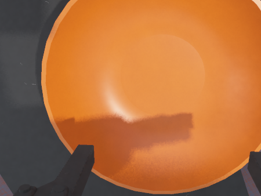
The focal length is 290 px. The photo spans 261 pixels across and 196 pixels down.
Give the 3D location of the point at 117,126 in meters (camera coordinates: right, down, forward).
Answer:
(-0.011, 0.024, 0.246)

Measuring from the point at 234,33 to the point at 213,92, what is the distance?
5.1 cm

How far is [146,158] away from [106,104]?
5.5 centimetres

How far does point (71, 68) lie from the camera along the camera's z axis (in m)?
0.220

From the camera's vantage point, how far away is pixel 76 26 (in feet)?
0.669

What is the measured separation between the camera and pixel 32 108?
261mm

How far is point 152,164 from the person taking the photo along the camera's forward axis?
0.240 m

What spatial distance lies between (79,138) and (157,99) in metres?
0.070

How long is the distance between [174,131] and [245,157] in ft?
0.205

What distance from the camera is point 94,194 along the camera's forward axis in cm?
28.6

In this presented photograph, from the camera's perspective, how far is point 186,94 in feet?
0.784

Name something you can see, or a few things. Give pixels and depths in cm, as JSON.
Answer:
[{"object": "bowl", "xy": [164, 76], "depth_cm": 23.6}]

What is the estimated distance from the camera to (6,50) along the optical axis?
0.246m

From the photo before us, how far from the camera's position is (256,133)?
209 mm

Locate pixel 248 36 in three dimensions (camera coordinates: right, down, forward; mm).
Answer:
(82, -43, 199)
